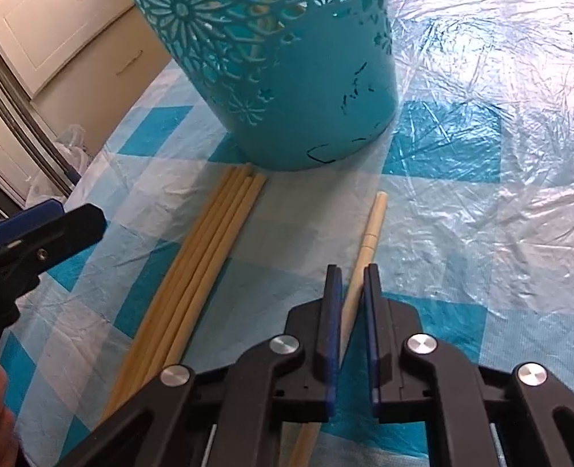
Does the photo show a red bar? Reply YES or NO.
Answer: NO.
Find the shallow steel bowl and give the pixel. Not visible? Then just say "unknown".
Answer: unknown
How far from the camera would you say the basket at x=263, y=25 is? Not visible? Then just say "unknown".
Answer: Approx. 10.9 cm.
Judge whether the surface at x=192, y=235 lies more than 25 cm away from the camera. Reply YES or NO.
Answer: NO.
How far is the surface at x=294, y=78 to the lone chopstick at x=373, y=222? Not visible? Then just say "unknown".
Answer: Approx. 6.8 cm.
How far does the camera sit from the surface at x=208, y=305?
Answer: Approx. 15.3 cm.
